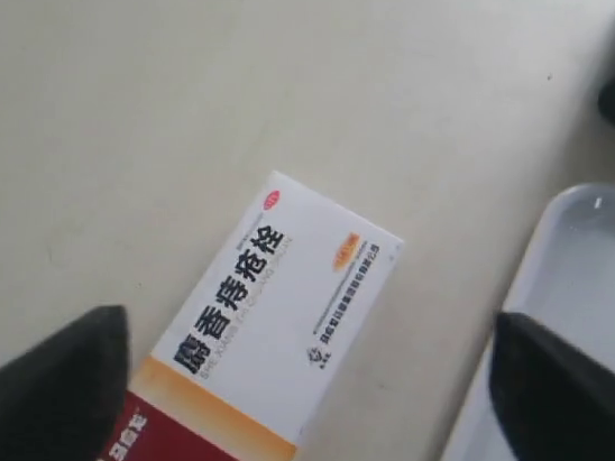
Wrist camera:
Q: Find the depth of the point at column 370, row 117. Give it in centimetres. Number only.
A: 26.9
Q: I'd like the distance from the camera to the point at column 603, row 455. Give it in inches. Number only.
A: 3.1
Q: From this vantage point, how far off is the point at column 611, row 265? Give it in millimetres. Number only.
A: 244
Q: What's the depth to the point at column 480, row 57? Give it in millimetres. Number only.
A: 282
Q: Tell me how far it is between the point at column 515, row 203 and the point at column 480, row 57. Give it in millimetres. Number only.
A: 82
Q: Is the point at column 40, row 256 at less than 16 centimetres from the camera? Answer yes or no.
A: No.
